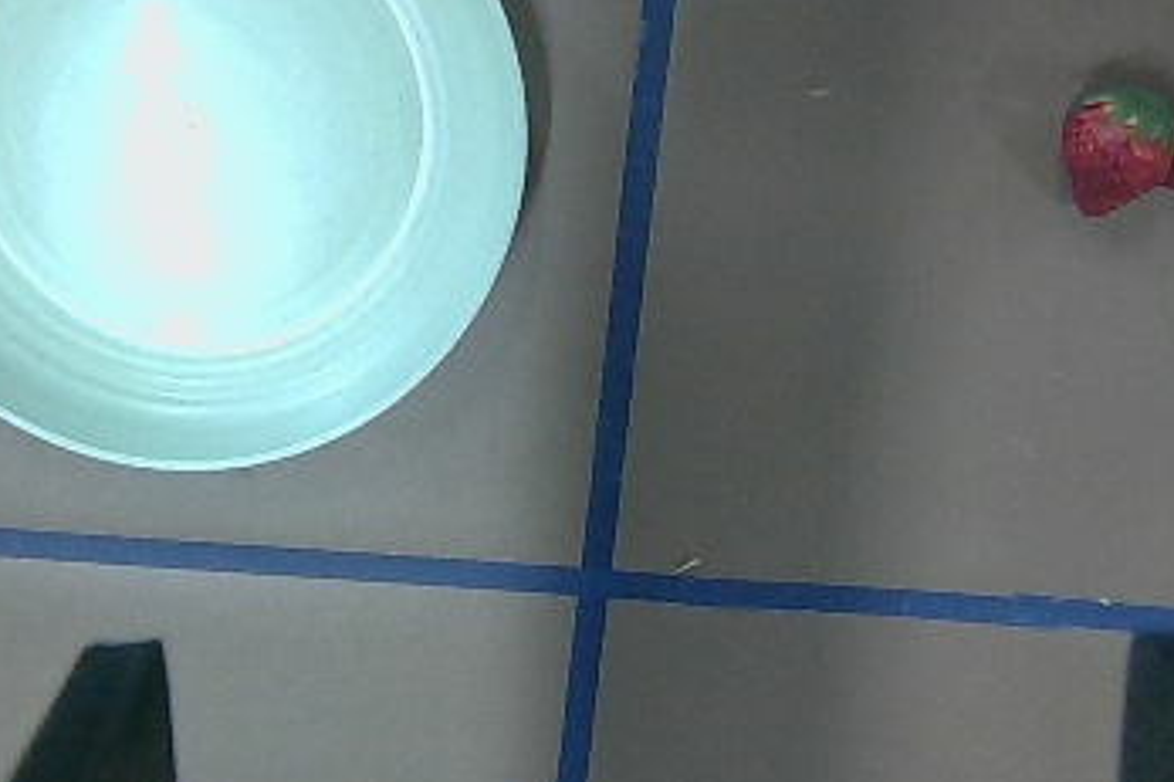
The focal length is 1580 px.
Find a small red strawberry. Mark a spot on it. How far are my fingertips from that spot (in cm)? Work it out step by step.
Where the fingertips would meet: pixel (645, 670), depth ~ 15.9 cm
Small red strawberry: pixel (1118, 137), depth ~ 44.9 cm
Ahead = object depth - fingertip depth = 44.9 - 15.9 = 29.0 cm
Right of the fingertips ~ 15.5 cm
Down from the fingertips ~ -8.1 cm
Straight-line distance = sqrt(ahead**2 + right**2 + down**2) = sqrt(29.0**2 + 15.5**2 + (-8.1)**2) = 33.9 cm
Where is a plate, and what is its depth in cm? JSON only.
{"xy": [177, 96], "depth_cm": 45.9}
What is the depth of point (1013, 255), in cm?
48.4
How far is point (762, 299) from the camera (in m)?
0.486
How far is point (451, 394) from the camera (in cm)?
49.2
